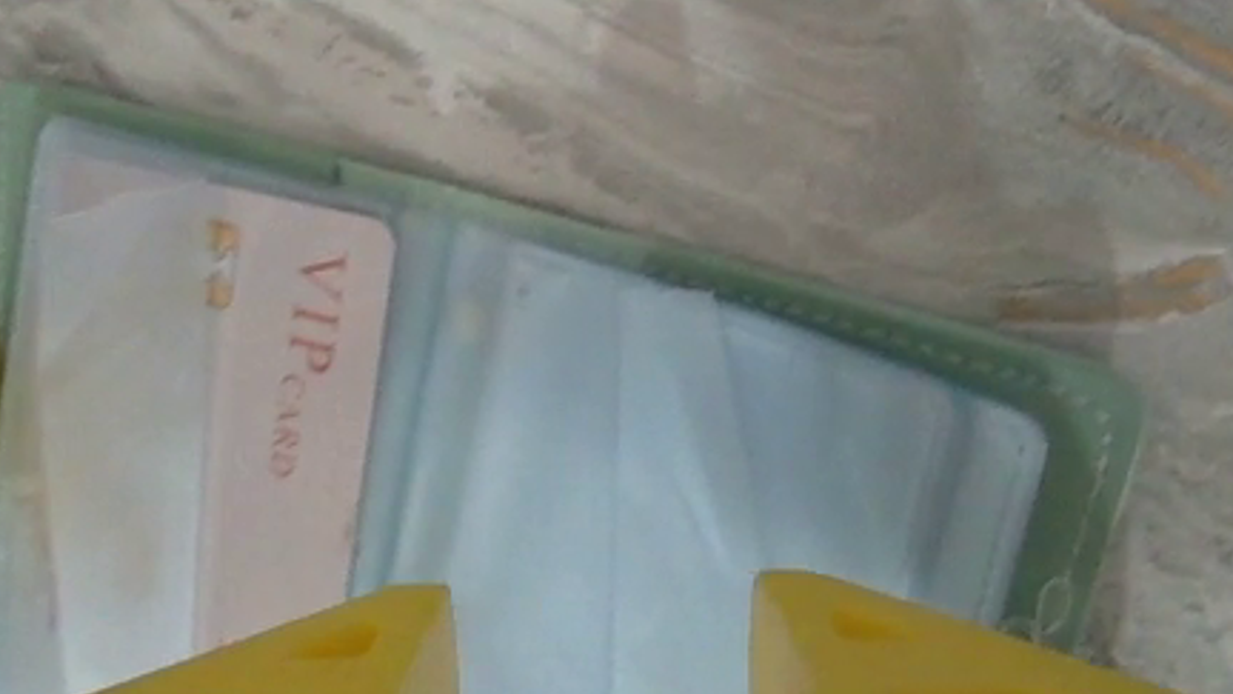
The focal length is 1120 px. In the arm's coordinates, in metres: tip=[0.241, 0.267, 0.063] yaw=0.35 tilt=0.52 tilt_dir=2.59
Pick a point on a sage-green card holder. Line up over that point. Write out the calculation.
Sage-green card holder: at (871, 315)
Spot straight below the gripper: (730, 479)
Gap right in the picture ≈ 0.017 m
Gap up in the picture ≈ 0.021 m
Picture right, in the arm's axes = (cos(yaw), sin(yaw)) = (cos(0.35), sin(0.35)) = (0.939, 0.343)
Picture up, in the arm's axes = (-sin(yaw), cos(yaw)) = (-0.343, 0.939)
Move = gap right · picture right + gap up · picture up = 0.017 · (0.939, 0.343) + 0.021 · (-0.343, 0.939) = (0.009, 0.026) m
Goal = tip + move = (0.241, 0.267) + (0.009, 0.026) = (0.250, 0.293) m
Length of the move = √(0.009² + 0.026²) = 0.028 m
Lined up before the move (within 0.02 m)? 0.028 ≥ 0.02, so no
